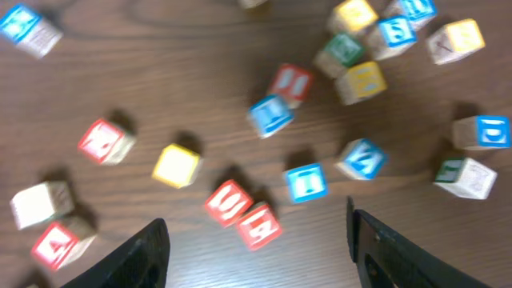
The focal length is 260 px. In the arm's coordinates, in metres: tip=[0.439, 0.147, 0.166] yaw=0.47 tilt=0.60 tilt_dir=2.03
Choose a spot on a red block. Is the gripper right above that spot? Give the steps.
Red block: pixel (230, 201)
Where the gripper would land: (252, 208)
Offset right in the picture: about -0.020 m
Offset up in the picture: about 0.007 m
Picture right, in the arm's axes = (cos(yaw), sin(yaw)) = (cos(0.47), sin(0.47)) = (0.892, 0.453)
Picture up, in the arm's axes = (-sin(yaw), cos(yaw)) = (-0.453, 0.892)
Move = offset right * picture right + offset up * picture up = -0.020 * (0.892, 0.453) + 0.007 * (-0.453, 0.892) = (-0.021, -0.003) m
New position = tip + move = (0.439, 0.147) + (-0.021, -0.003) = (0.418, 0.144) m
Distance to move = sqrt((-0.021)^2 + (-0.003)^2) = 0.021 m
Lined up (within 0.02 m)? 0.021 >= 0.02, so no
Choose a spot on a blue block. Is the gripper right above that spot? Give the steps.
Blue block: pixel (305, 177)
Where the gripper would land: (252, 208)
Offset right in the picture: about 0.048 m
Offset up in the picture: about 0.029 m
Picture right, in the arm's axes = (cos(yaw), sin(yaw)) = (cos(0.47), sin(0.47)) = (0.892, 0.453)
Picture up, in the arm's axes = (-sin(yaw), cos(yaw)) = (-0.453, 0.892)
Move = offset right * picture right + offset up * picture up = 0.048 * (0.892, 0.453) + 0.029 * (-0.453, 0.892) = (0.030, 0.048) m
New position = tip + move = (0.439, 0.147) + (0.030, 0.048) = (0.469, 0.195) m
Distance to move = sqrt(0.030^2 + 0.048^2) = 0.057 m
Lined up (within 0.02 m)? 0.057 >= 0.02, so no
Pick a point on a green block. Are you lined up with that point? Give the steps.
Green block: pixel (344, 47)
Where the gripper would land: (252, 208)
Offset right in the picture: about 0.090 m
Offset up in the picture: about 0.156 m
Picture right, in the arm's axes = (cos(yaw), sin(yaw)) = (cos(0.47), sin(0.47)) = (0.892, 0.453)
Picture up, in the arm's axes = (-sin(yaw), cos(yaw)) = (-0.453, 0.892)
Move = offset right * picture right + offset up * picture up = 0.090 * (0.892, 0.453) + 0.156 * (-0.453, 0.892) = (0.010, 0.180) m
New position = tip + move = (0.439, 0.147) + (0.010, 0.180) = (0.449, 0.327) m
Distance to move = sqrt(0.010^2 + 0.180^2) = 0.180 m
Lined up (within 0.02 m)? 0.180 >= 0.02, so no
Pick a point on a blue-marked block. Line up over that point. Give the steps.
Blue-marked block: pixel (363, 160)
Where the gripper would land: (252, 208)
Offset right in the picture: about 0.104 m
Offset up in the picture: about 0.045 m
Picture right, in the arm's axes = (cos(yaw), sin(yaw)) = (cos(0.47), sin(0.47)) = (0.892, 0.453)
Picture up, in the arm's axes = (-sin(yaw), cos(yaw)) = (-0.453, 0.892)
Move = offset right * picture right + offset up * picture up = 0.104 * (0.892, 0.453) + 0.045 * (-0.453, 0.892) = (0.072, 0.087) m
New position = tip + move = (0.439, 0.147) + (0.072, 0.087) = (0.511, 0.234) m
Distance to move = sqrt(0.072^2 + 0.087^2) = 0.113 m
Lined up before the move (within 0.02 m)? 0.113 >= 0.02, so no
